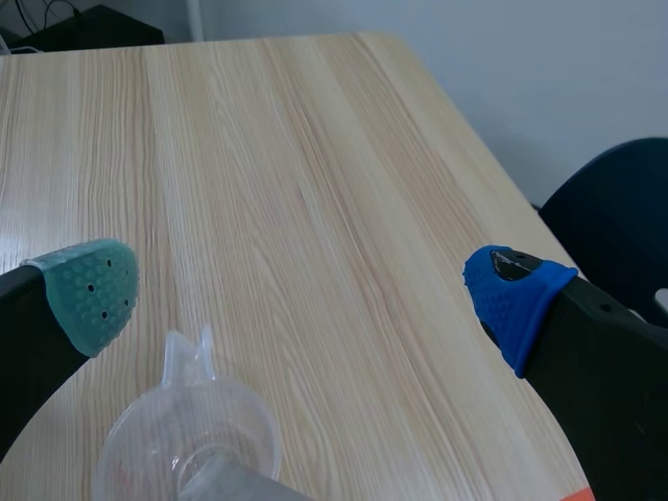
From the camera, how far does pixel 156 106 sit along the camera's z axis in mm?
500

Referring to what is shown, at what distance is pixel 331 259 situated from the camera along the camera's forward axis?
39.9 centimetres

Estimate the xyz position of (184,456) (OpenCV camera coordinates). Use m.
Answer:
(-0.102, 0.136, 0.264)

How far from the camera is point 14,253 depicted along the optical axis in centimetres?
36.7

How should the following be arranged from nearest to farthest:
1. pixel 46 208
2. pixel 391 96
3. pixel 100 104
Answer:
pixel 46 208
pixel 100 104
pixel 391 96

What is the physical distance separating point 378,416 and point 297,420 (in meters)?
0.062

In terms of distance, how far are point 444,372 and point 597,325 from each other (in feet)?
0.946

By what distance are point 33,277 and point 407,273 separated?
1.124 feet

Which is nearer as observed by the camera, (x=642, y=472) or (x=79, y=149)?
(x=642, y=472)

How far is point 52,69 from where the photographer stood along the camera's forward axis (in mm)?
521

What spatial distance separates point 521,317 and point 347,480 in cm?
25.1

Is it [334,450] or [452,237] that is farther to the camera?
[452,237]

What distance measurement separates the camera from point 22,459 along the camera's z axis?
0.278 metres

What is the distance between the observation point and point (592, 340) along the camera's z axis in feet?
0.246

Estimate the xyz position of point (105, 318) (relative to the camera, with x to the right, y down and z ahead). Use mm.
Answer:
(-57, 17, 98)

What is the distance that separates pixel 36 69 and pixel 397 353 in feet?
1.869

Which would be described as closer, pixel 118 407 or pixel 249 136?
pixel 118 407

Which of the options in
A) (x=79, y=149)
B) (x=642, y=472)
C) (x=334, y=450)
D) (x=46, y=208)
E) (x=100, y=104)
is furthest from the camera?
(x=100, y=104)

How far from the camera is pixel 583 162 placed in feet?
2.748

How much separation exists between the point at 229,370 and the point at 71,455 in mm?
119

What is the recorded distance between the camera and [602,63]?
27.60 inches

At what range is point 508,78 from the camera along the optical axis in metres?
0.789

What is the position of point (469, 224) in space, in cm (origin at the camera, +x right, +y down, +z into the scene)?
(13.8, -2.5, 44.0)
